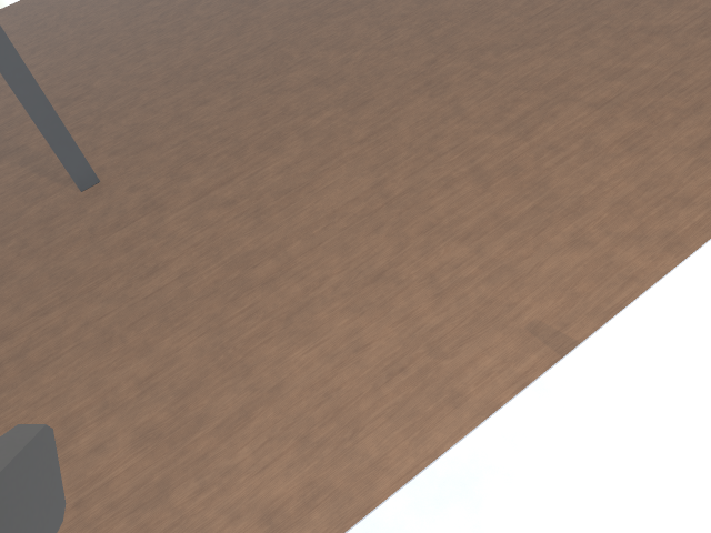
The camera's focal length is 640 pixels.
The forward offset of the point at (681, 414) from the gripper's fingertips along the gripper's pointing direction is 28.6 cm.
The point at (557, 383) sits 39.3 cm from the gripper's fingertips.
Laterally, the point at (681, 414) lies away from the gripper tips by 20.8 cm right.
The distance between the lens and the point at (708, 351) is 44.7 cm.
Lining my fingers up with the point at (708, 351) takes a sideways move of 24.1 cm right.
